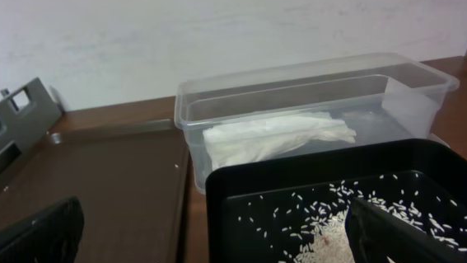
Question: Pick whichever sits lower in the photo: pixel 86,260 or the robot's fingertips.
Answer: Pixel 86,260

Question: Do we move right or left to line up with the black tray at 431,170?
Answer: Right

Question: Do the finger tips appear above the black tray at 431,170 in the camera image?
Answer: No

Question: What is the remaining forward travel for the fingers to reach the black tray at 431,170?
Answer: 186 mm

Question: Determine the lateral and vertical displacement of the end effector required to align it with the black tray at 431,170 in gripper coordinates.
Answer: Right 254 mm, down 105 mm

